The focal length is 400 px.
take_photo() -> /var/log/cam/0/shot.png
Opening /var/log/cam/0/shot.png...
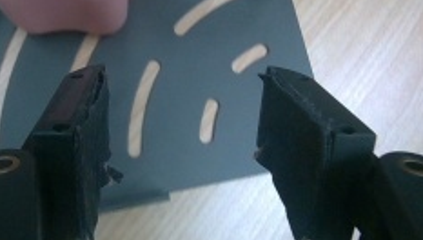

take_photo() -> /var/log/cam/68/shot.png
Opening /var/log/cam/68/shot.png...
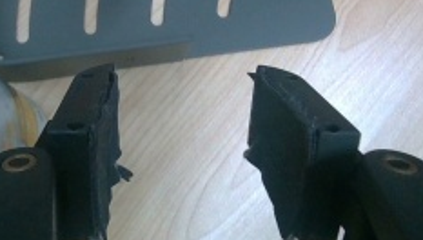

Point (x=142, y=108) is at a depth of 226 millimetres.
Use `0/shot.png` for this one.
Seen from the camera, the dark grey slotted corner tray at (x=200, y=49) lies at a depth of 233 millimetres.
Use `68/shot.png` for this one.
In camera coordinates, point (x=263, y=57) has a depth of 246 millimetres.
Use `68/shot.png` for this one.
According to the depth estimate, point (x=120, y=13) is 229 millimetres from the camera.
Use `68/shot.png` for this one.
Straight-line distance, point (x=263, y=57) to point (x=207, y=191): 87 millimetres.
